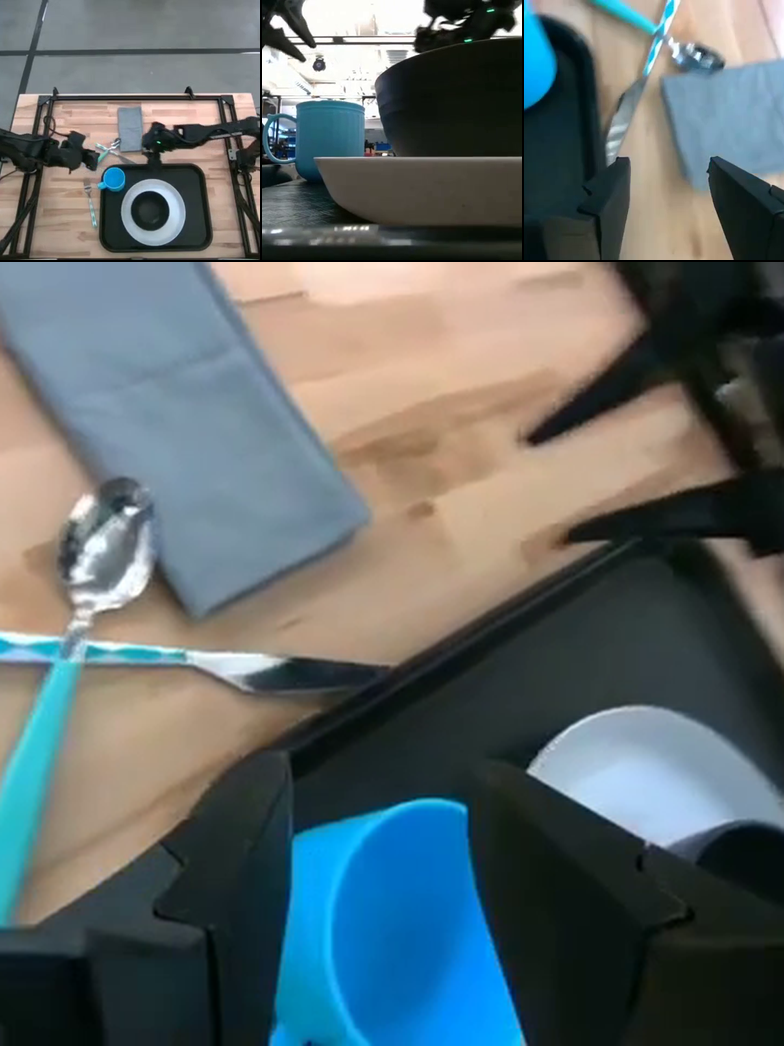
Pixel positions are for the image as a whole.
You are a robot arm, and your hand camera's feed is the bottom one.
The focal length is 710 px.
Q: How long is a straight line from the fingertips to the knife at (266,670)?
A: roughly 22.0 cm
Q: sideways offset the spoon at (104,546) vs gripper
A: left 10.1 cm
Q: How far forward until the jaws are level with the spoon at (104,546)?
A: roughly 19.7 cm
